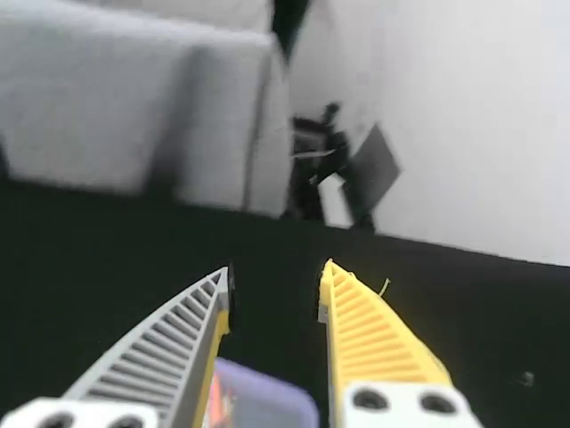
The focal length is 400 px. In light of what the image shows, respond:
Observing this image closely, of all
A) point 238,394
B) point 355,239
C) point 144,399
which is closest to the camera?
point 144,399

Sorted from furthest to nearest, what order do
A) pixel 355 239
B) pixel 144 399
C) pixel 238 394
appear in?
pixel 355 239
pixel 238 394
pixel 144 399

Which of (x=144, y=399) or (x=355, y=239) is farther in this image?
(x=355, y=239)

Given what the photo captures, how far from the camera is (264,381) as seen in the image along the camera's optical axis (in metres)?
0.404

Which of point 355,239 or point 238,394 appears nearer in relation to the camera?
point 238,394

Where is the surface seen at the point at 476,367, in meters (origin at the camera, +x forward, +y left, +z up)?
(0.474, -0.224, -0.180)

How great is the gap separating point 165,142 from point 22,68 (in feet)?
0.577

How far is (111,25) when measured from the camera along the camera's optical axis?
1.570ft

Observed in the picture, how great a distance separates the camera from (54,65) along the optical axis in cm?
47.1

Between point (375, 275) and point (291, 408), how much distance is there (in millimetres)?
234

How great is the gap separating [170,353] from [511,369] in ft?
1.691

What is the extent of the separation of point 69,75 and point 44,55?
0.032m

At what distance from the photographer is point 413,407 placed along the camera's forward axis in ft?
0.255

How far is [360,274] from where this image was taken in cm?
56.0

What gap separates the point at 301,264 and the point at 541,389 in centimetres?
32.0

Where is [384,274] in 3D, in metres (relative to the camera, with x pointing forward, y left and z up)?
(0.570, -0.141, -0.085)

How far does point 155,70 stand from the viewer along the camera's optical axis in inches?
19.68

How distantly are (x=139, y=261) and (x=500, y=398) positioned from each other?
17.83 inches

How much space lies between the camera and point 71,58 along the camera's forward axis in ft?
1.556

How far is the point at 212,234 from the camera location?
0.570 m

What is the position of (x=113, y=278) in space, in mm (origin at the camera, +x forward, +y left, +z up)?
(489, 208, -78)

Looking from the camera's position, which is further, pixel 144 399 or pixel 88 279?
pixel 88 279

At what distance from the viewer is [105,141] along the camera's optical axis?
500mm
